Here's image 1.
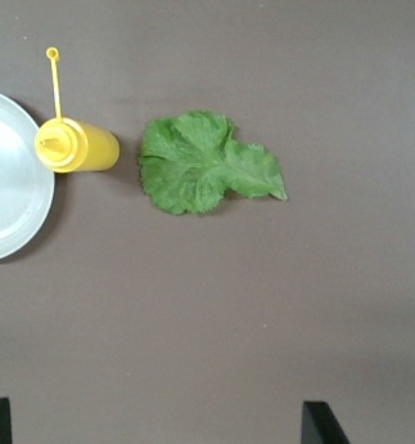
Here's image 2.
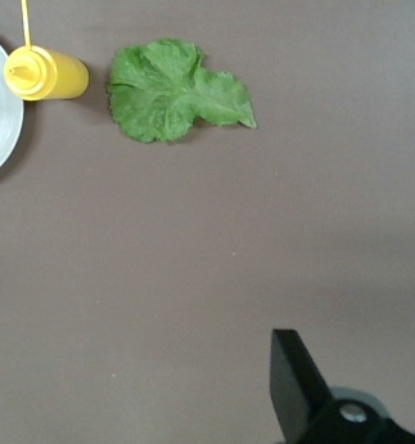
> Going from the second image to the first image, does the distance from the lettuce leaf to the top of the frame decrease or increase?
increase
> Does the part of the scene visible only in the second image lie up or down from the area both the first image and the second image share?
down
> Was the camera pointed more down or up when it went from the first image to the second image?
down
